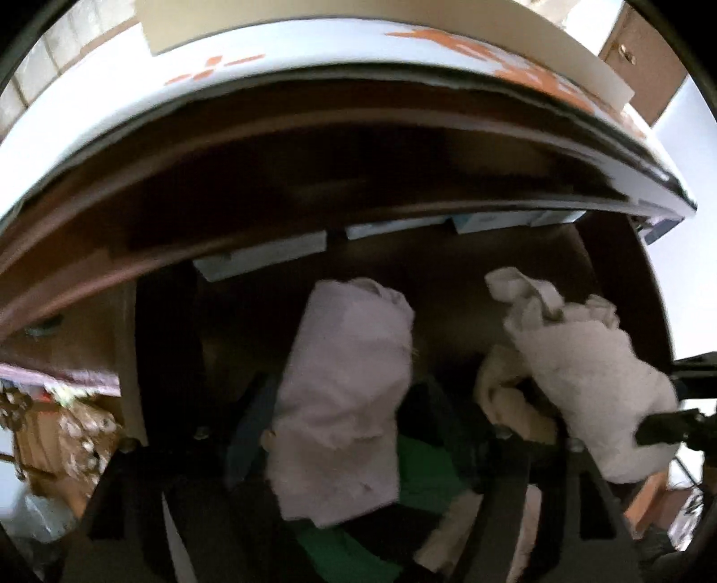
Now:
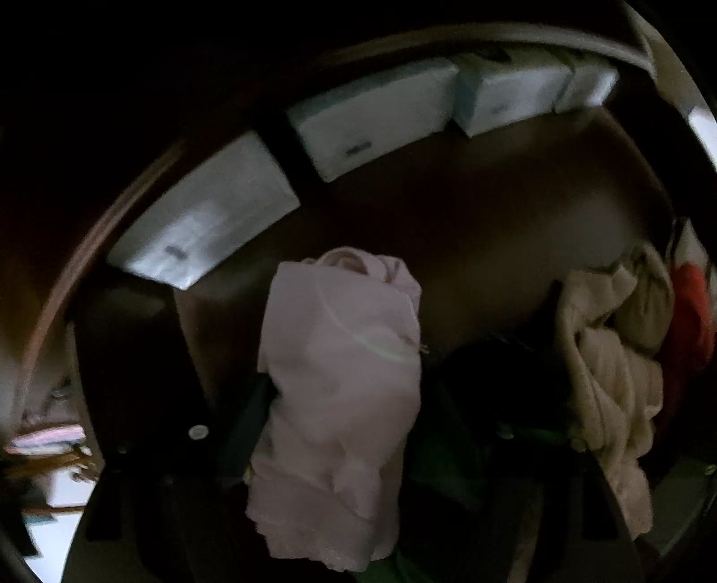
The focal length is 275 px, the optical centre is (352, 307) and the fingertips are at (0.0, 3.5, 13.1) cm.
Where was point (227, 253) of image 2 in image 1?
[258, 266]
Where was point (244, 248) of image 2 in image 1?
[272, 266]
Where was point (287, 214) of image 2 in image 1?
[314, 253]
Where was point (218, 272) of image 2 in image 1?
[244, 277]
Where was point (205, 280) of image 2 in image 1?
[232, 279]
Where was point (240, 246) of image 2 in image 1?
[270, 264]
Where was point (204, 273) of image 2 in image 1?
[233, 274]
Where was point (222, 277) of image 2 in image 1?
[244, 281]
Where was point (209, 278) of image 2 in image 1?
[235, 279]
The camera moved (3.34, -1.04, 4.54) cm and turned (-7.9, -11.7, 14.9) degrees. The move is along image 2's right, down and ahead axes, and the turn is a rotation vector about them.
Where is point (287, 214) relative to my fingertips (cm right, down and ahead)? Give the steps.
Same point in image 1: (314, 253)
Lens distortion: small
With the camera's turn undone = (314, 253) rotated by (7.9, 11.7, -14.9) degrees = (352, 218)
Parallax in x = 352 - 287 = 65 px
Pixels from centre = 352 - 352 = 0 px
Depth = (focal length * move right - pixels from centre * move ahead) / parallax = (275 * 3.34 - 0 * 4.54) / 65 = (918.5 - 0) / 65 = 918.5 / 65 = 14.1 cm
Right of the camera ~ -3.6 cm
Down from the camera ~ -5.0 cm
Offset = (right, down, depth) - fingertips = (-3.6, -5.0, 14.1) - (0.0, 3.5, 13.1) = (-3.6, -8.5, 1.0) cm
Between the fingers? no
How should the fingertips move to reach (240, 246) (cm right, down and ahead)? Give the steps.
Same point in image 1: (270, 264)
Lens distortion: small
With the camera's turn undone = (270, 264) rotated by (7.9, 11.7, -14.9) degrees = (314, 242)
Parallax in x = 314 - 240 = 74 px
Pixels from centre = 314 - 352 = -38 px
Depth = (focal length * move right - pixels from centre * move ahead) / parallax = (275 * 3.34 - (-38) * 4.54) / 74 = (918.5 - (-172.52)) / 74 = 1091.02 / 74 = 14.7 cm
Right of the camera ~ -6.5 cm
Down from the camera ~ -3.5 cm
Offset = (right, down, depth) - fingertips = (-6.5, -3.5, 14.7) - (0.0, 3.5, 13.1) = (-6.5, -7.0, 1.6) cm
Between the fingers? no
